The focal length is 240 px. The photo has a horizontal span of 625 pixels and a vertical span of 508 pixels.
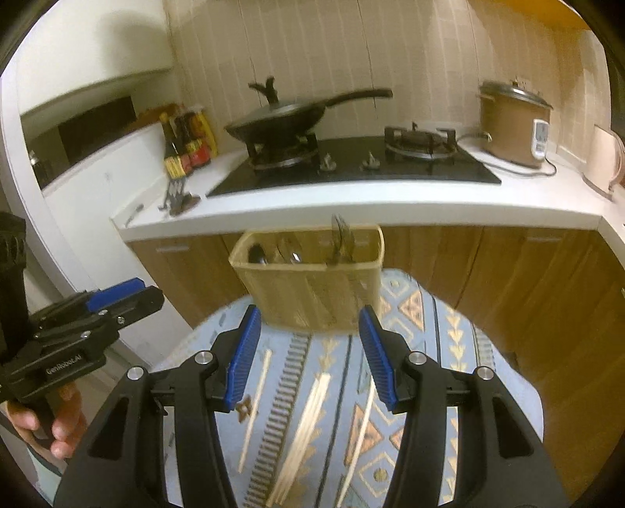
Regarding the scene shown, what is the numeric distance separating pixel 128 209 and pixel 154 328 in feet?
1.433

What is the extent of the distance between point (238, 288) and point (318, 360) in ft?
1.370

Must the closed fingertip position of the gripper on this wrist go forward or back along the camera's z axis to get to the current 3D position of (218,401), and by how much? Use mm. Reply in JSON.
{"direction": "back", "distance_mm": 68}

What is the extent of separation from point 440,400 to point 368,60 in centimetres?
98.6

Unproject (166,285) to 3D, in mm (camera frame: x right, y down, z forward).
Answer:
(-520, 113, 748)

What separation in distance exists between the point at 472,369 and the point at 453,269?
0.306 meters

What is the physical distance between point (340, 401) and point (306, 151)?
642 mm

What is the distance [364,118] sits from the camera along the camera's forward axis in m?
0.822

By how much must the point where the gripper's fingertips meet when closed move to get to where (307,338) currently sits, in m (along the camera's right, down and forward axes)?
(-0.008, 0.093, 0.227)

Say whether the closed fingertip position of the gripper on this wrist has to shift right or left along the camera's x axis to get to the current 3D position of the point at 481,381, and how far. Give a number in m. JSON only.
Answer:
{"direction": "right", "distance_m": 0.058}

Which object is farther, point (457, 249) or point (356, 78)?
point (356, 78)

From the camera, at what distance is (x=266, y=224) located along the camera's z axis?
48.4 cm

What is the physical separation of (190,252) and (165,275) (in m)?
0.204

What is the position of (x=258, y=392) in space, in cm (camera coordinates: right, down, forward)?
(-7.6, 19.8, 30.0)

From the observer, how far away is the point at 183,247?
1.936 ft

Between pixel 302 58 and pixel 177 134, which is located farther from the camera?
pixel 177 134

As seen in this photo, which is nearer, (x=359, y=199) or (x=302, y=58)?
(x=359, y=199)

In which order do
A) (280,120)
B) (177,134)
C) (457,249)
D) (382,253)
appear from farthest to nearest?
(177,134)
(280,120)
(457,249)
(382,253)

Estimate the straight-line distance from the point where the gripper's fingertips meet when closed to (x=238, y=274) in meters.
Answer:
0.201

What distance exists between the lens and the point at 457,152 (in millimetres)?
562

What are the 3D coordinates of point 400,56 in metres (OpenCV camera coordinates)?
(0.331, -0.733, 0.619)

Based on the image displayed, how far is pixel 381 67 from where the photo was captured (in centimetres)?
66.9

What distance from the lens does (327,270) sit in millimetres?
258

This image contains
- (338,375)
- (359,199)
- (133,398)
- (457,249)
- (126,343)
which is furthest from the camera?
(126,343)

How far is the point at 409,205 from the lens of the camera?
0.402 meters

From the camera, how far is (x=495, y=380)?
0.058m

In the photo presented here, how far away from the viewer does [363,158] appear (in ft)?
1.917
